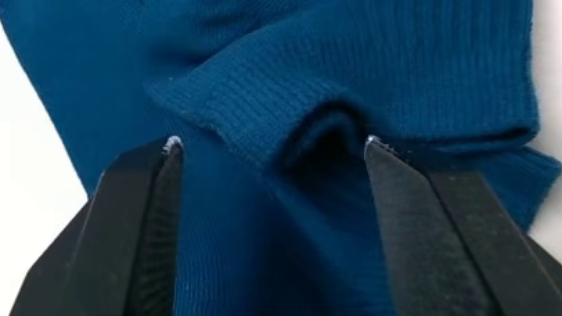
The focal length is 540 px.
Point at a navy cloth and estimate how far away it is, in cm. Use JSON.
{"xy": [352, 6], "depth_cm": 12.7}
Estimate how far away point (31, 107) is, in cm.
16.5
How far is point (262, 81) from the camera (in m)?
0.110
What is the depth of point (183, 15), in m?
0.137
